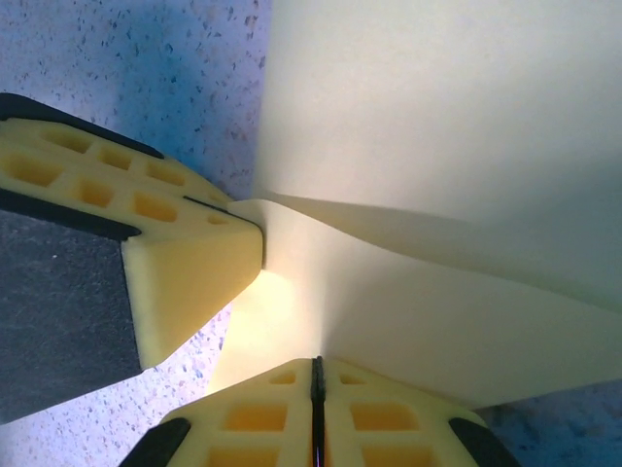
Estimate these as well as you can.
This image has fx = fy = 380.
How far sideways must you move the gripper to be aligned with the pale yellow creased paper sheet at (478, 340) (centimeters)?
Right: 3.0 centimeters.
